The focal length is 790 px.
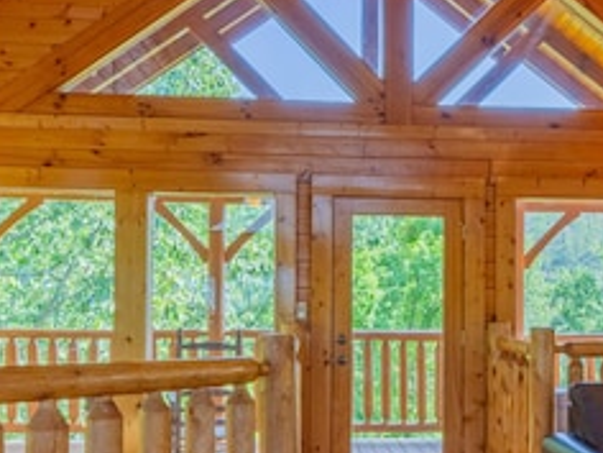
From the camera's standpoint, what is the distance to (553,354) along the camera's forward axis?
3.79 meters

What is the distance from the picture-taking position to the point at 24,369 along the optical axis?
1.95m

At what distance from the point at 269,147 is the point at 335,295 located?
1.05 m

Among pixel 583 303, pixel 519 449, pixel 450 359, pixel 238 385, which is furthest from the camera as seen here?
pixel 583 303

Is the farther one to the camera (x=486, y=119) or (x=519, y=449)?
(x=486, y=119)

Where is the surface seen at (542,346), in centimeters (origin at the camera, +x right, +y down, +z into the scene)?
(121, 60, 379)

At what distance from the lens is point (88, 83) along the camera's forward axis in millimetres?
5315

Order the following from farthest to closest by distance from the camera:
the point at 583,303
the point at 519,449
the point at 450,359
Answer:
the point at 583,303
the point at 450,359
the point at 519,449

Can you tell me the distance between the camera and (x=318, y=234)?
514 centimetres

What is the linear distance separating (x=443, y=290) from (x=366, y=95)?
137 cm

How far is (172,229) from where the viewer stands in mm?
6723

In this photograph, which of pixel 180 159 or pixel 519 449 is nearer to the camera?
pixel 519 449

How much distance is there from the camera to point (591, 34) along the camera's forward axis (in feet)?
17.7

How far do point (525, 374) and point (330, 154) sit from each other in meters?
1.91

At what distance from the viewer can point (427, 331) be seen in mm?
5225

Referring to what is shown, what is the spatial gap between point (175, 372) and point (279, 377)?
0.43m

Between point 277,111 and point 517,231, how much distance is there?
177 cm

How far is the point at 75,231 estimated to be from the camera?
19.4ft

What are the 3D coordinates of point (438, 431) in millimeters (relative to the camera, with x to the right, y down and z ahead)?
(974, 1446, 5382)

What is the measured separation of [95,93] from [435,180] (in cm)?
225

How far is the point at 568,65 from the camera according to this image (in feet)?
17.6

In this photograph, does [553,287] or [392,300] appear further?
[553,287]

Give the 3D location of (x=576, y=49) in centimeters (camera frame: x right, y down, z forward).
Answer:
(190, -120, 539)
